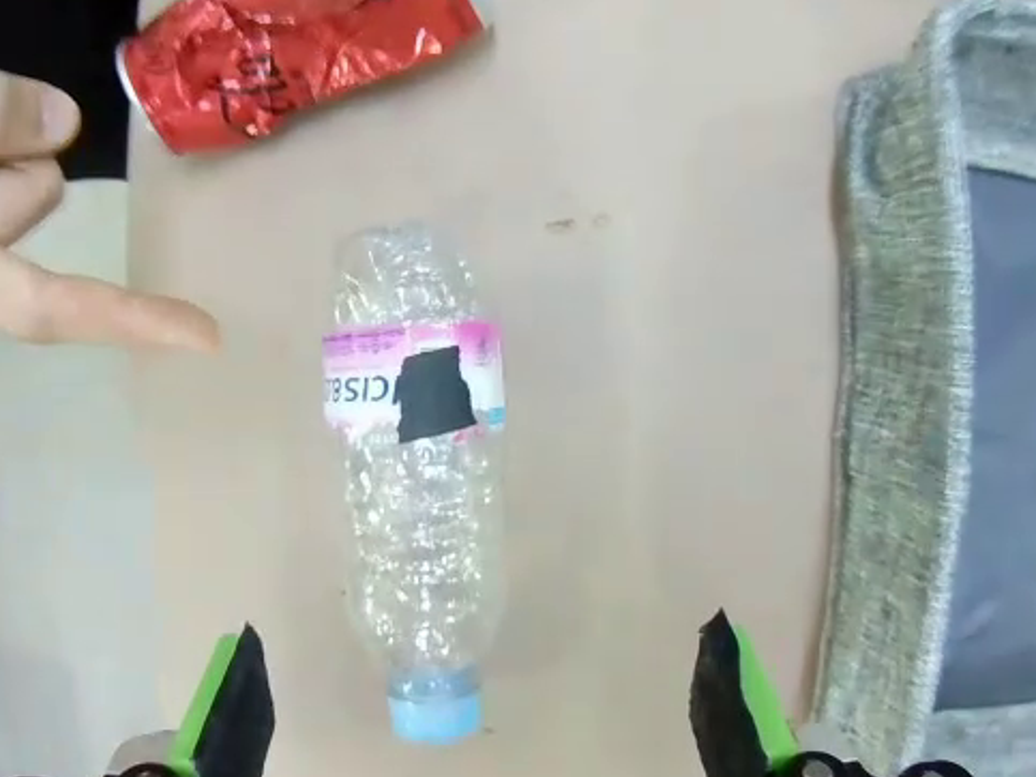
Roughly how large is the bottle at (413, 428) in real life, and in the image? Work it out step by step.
True size ≈ 16.8 cm
Opposite edges: (413, 224), (413, 739)
Apparent size = 739 - 224 = 515 px
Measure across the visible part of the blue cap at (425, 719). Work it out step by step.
True size ≈ 3.0 cm
Opposite edges: (394, 721), (482, 716)
Apparent size = √((482 - 394)² + (721 - 716)²) = 88 px
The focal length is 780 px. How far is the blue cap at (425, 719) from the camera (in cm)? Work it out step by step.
Depth = focal length × true size / apparent size = 780 × 3.0 / 88 = 26.6 cm
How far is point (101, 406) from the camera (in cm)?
131.7
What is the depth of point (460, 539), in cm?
24.1
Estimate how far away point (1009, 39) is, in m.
0.170
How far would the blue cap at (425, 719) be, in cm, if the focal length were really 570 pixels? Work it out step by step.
Depth = focal length × true size / apparent size = 570 × 3.0 / 88 = 19.4 cm
